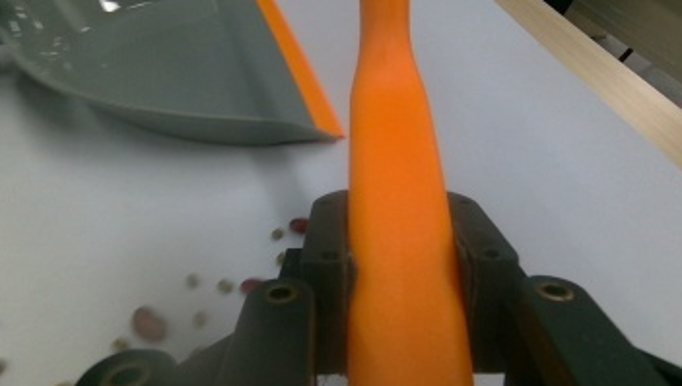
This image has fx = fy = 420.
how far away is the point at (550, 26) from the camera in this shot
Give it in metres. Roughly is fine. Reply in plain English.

From the viewpoint of this photo, the point at (550, 26) is 0.39 m away.

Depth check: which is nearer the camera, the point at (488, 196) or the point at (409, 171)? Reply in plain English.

In the comparison between the point at (488, 196) and the point at (409, 171), the closer to the camera is the point at (409, 171).

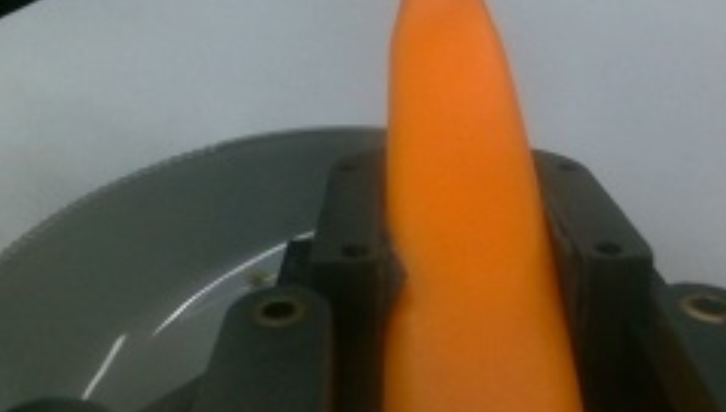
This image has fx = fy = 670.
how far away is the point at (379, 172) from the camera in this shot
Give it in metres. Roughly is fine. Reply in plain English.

From the viewpoint of this photo, the point at (379, 172) is 0.11 m away.

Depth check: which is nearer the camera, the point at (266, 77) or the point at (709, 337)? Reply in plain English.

In the comparison between the point at (266, 77) and the point at (709, 337), the closer to the camera is the point at (709, 337).

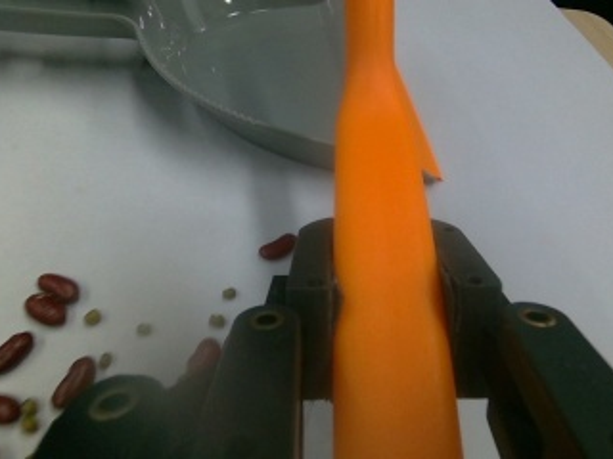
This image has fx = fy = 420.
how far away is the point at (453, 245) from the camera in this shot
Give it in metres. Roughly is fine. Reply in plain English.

From the viewpoint of this photo, the point at (453, 245) is 0.09 m away.

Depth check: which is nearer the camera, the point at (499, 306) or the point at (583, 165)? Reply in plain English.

In the comparison between the point at (499, 306) and the point at (583, 165), the closer to the camera is the point at (499, 306).

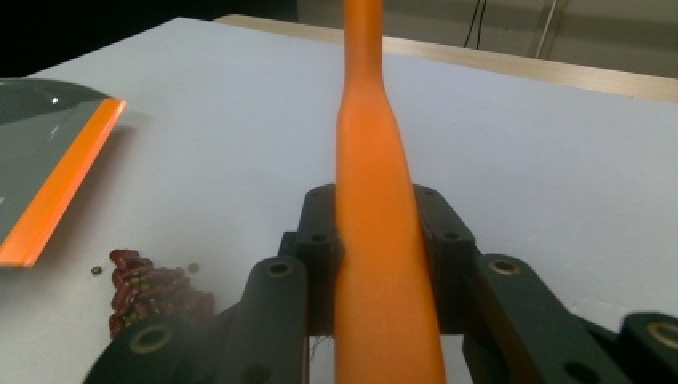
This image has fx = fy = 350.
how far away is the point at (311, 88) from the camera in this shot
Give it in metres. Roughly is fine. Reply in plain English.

From the viewpoint of this photo, the point at (311, 88) is 0.34 m away.

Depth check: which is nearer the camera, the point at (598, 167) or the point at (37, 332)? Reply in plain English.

In the comparison between the point at (598, 167) and the point at (37, 332), the closer to the camera is the point at (37, 332).

